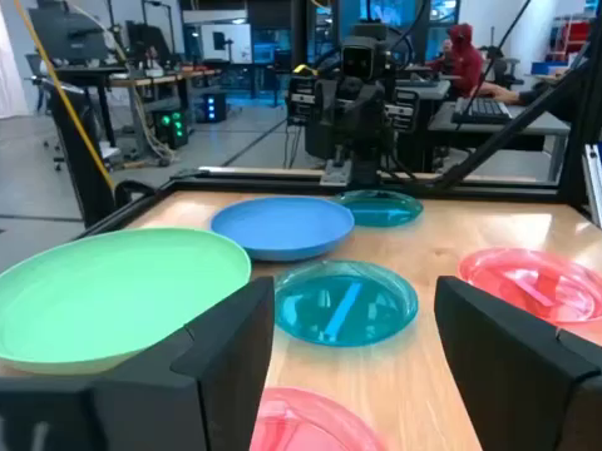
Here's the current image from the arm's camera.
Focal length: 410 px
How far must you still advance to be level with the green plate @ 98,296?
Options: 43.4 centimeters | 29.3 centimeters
29.3 centimeters
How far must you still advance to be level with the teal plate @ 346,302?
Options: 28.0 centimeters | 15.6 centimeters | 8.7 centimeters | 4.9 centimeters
28.0 centimeters
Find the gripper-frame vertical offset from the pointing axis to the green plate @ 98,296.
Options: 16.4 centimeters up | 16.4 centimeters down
16.4 centimeters down
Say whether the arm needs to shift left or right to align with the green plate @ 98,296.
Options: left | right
left
